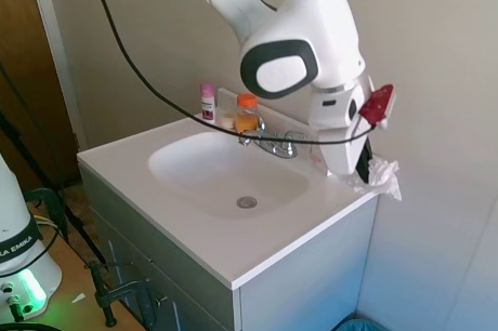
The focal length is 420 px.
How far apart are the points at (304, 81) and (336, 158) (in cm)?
12.1
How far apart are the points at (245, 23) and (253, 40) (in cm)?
9.9
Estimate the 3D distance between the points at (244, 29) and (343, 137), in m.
0.233
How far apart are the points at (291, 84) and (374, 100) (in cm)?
20.8
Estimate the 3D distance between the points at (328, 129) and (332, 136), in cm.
1.4
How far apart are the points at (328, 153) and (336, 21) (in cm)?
18.2
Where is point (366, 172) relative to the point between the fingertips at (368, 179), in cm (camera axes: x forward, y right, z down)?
-2.5, -0.8, -1.0
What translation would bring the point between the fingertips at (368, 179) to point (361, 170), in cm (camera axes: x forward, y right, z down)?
-2.5, -1.8, -1.4
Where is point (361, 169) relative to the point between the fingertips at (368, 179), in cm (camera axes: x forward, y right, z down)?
-2.8, -1.9, -1.6
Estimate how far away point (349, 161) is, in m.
0.636
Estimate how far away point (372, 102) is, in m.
0.738
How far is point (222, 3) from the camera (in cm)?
63.8
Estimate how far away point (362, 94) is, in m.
0.627
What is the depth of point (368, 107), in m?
0.718
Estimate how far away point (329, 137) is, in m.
0.623
